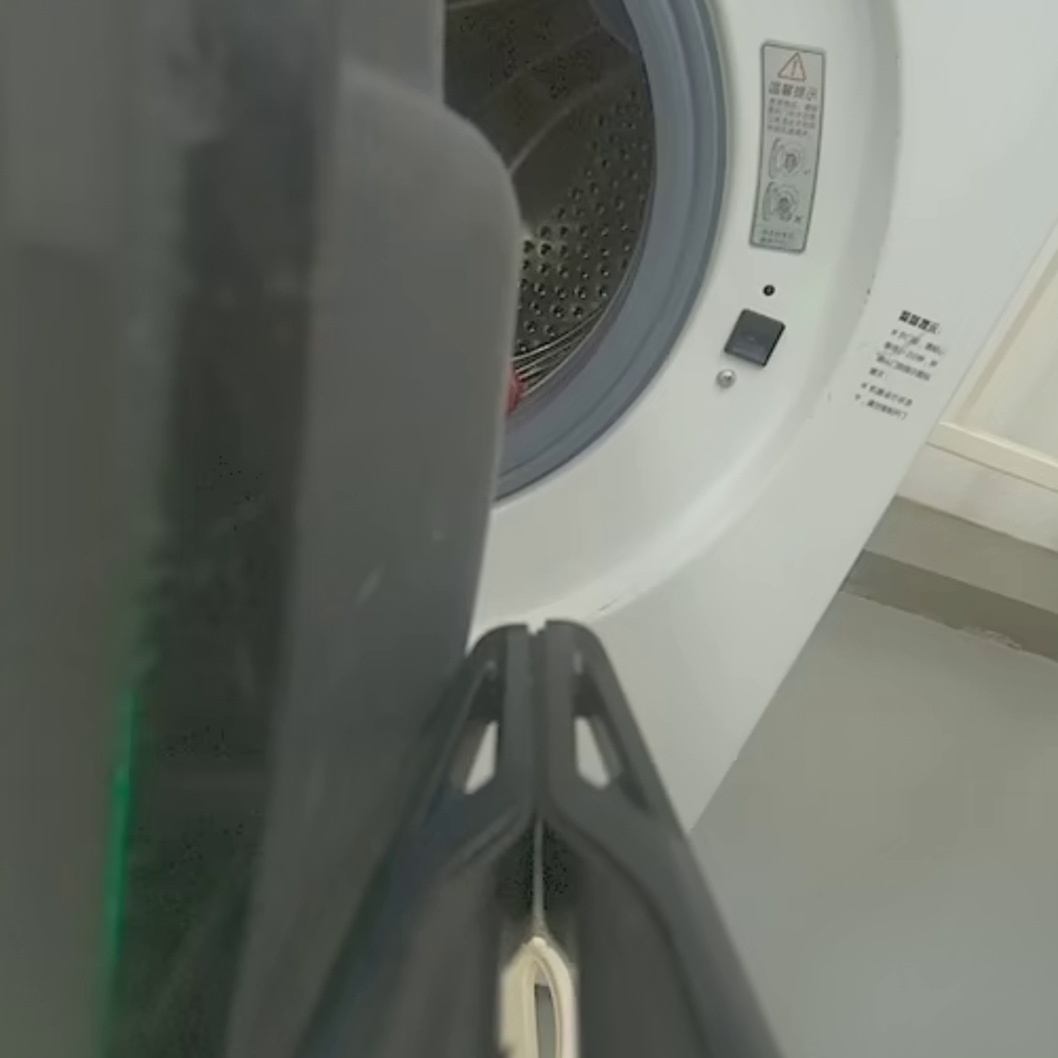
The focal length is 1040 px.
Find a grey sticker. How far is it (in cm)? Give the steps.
Position in the image: (792, 66)
Endpoints: (781, 250), (795, 48)
Size in the image = sqrt((795 - 781)^2 + (250 - 48)^2) = 202 px
True size: about 7.9 cm
Distance = focal length * true size / size in the image = 1040 * 7.9 / 202 = 40.7 cm
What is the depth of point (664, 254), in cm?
43.3
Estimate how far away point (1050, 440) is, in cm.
143.8
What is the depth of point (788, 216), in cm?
42.9
